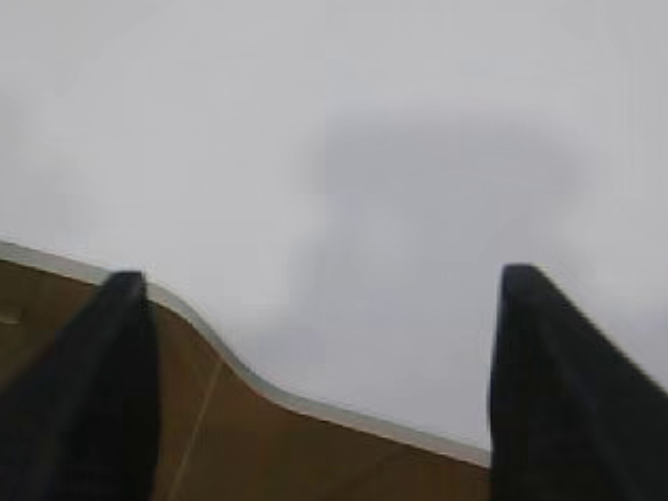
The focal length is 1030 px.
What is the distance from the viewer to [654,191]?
404mm

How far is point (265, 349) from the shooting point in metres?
0.366

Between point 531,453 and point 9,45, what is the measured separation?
0.365 meters

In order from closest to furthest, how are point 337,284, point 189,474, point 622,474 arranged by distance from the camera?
point 622,474 → point 337,284 → point 189,474

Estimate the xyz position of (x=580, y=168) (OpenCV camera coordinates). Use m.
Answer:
(0.097, -0.032, 0.407)

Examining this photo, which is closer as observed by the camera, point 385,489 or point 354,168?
point 354,168

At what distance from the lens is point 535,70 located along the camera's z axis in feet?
1.404

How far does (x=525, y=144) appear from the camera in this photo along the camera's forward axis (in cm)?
41.1

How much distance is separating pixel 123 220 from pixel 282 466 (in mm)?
862

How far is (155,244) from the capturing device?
1.252ft

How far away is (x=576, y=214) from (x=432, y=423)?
0.101 metres

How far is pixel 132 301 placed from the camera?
10.7cm

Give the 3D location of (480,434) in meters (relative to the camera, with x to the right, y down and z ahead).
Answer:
(0.049, 0.061, 0.357)

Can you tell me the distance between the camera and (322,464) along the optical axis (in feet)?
3.984

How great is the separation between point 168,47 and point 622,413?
36.0 centimetres

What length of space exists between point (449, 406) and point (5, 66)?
0.722ft

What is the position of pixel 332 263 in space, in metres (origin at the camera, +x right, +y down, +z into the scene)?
(0.000, 0.005, 0.383)

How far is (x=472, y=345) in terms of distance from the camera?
1.219ft

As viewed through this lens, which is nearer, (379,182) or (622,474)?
(622,474)

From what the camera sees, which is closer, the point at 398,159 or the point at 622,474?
the point at 622,474

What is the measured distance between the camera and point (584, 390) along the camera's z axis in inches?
3.62

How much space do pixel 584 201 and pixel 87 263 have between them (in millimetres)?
188

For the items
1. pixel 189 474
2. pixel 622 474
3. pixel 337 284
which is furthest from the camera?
pixel 189 474
